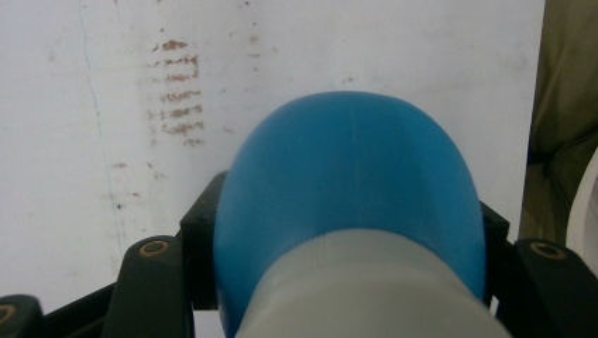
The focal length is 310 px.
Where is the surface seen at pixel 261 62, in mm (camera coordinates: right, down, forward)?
(-25, -71, 202)

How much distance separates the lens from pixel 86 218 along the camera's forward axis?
0.749ft

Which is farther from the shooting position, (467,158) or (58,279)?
(58,279)

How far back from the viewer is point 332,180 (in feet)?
0.23

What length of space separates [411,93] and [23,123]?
27.2 cm

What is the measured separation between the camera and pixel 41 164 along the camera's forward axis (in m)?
0.22

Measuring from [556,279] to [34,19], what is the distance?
0.973ft

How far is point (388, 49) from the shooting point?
0.20 metres

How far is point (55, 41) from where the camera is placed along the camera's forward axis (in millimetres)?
206

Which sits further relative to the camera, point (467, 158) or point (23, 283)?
point (23, 283)

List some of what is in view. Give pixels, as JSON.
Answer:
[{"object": "small bottle", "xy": [351, 211]}]

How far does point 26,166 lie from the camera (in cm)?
22.3

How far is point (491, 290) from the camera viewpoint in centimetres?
8.0

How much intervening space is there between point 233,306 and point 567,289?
7.0 centimetres

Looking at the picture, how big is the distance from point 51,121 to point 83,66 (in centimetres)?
4.7

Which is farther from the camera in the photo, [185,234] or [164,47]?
[164,47]

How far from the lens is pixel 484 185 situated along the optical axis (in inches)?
8.27

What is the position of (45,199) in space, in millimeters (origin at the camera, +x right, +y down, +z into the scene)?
(-190, 22, 227)
